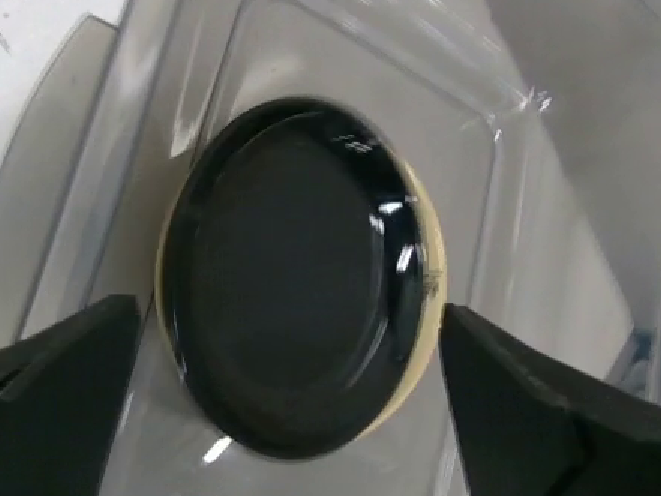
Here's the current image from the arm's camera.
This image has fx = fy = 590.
Pixel [381, 182] lies at roughly 0.27m from the camera.
Pixel [221, 439] is more remote from the camera than pixel [65, 276] by 0.04m.
Looking at pixel [224, 131] and pixel [556, 71], what sits nearer the lens is pixel [224, 131].
In this photo, of pixel [203, 57] and pixel [598, 367], the one closer to the camera is pixel [203, 57].
distance from pixel [556, 71] to pixel [221, 439] is roughly 0.30m
